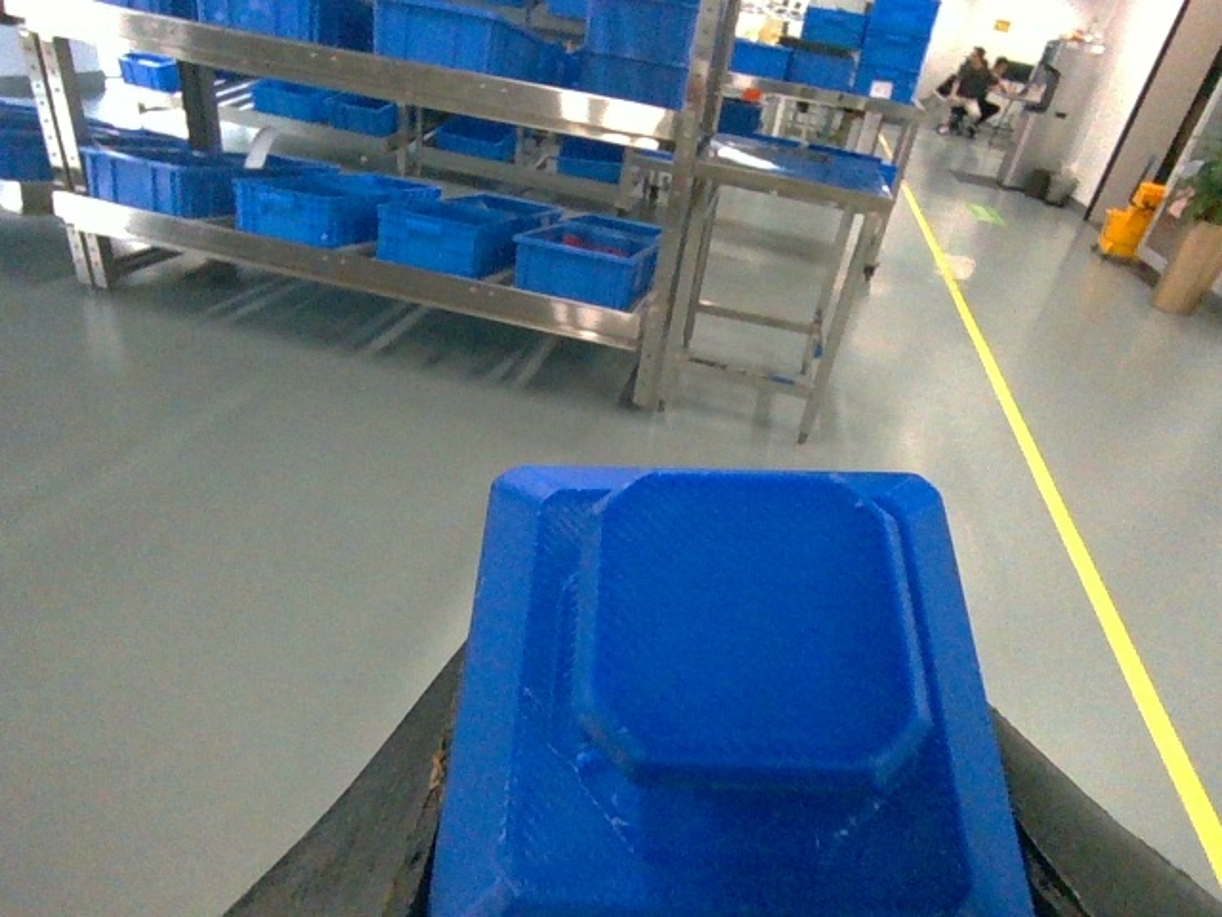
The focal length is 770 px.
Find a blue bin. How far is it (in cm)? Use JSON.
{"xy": [736, 726], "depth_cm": 6.1}
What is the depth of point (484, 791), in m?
0.063
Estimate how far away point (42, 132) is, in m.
2.332
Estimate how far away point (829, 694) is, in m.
0.063
